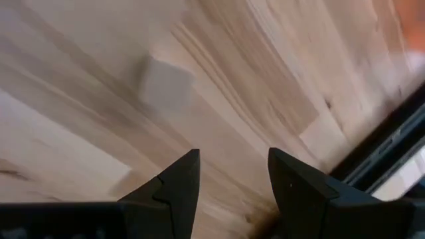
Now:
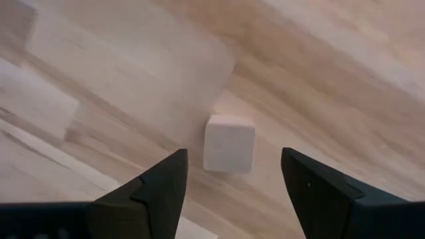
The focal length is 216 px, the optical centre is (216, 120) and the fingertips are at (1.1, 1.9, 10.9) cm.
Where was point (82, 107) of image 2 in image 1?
out of view
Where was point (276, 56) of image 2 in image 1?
[220, 16]
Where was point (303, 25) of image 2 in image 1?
out of view
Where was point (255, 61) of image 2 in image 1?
[201, 13]
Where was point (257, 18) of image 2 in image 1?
out of view
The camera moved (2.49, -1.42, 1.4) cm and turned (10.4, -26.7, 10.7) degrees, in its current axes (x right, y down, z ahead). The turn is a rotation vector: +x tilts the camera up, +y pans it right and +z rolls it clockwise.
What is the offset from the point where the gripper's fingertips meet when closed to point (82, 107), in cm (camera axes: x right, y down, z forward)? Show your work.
In image 1: out of view, so can't triangulate
Depth by eye ≈ 15.9 cm
Right of the camera = (x - centre x) * depth / focal length = (82 - 216) * 15.9 / 216 = -9.9 cm
Down from the camera = (y - centre y) * depth / focal length = (107 - 120) * 15.9 / 216 = -1.0 cm
Offset = (right, down, depth) - fingertips = (-9.9, -1.0, 15.9) - (1.1, 1.9, 10.9) = (-11.0, -2.9, 5.0) cm
Between the fingers? no
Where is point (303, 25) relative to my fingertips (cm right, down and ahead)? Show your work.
In image 1: out of view, so can't triangulate
Depth by eye ≈ 14.0 cm
Right of the camera = (x - centre x) * depth / focal length = (303 - 216) * 14.0 / 216 = 5.6 cm
Down from the camera = (y - centre y) * depth / focal length = (25 - 120) * 14.0 / 216 = -6.2 cm
Offset = (right, down, depth) - fingertips = (5.6, -6.2, 14.0) - (1.1, 1.9, 10.9) = (4.5, -8.1, 3.1) cm
Between the fingers? no
